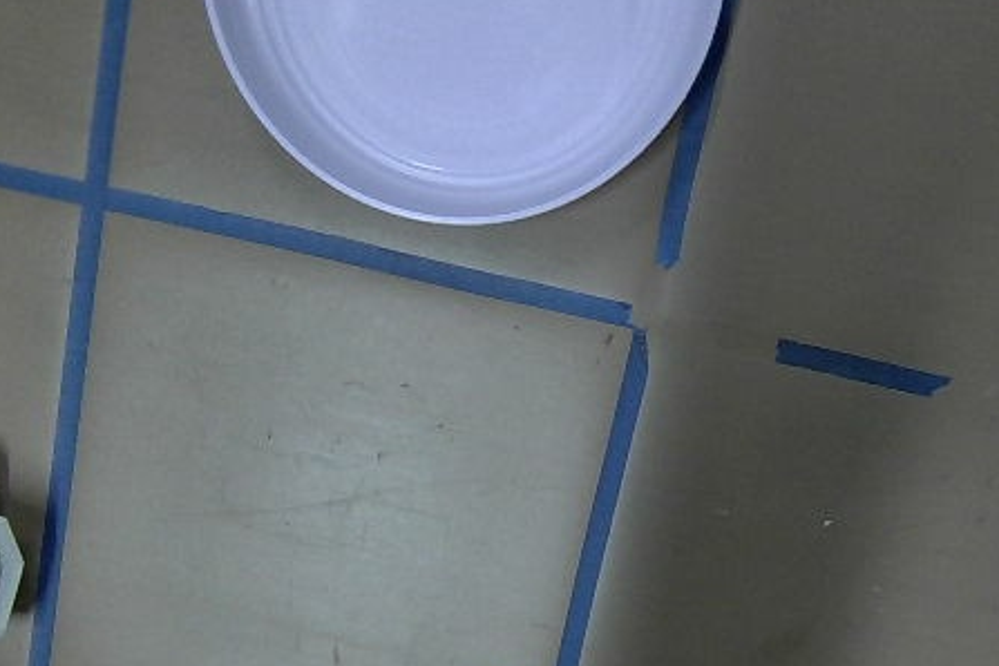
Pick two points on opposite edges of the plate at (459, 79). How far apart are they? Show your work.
Actual size ≈ 17.7 cm
Opposite edges: (235, 79), (693, 79)
Apparent size = 693 - 235 = 458 px
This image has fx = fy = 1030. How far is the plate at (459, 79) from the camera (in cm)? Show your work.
Depth = focal length * actual size / apparent size = 1030 * 17.7 / 458 = 39.8 cm
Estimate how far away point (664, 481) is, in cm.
45.4
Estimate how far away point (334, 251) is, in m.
0.438
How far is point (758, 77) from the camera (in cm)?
41.7
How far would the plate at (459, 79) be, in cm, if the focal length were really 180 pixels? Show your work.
Depth = focal length * actual size / apparent size = 180 * 17.7 / 458 = 7.0 cm
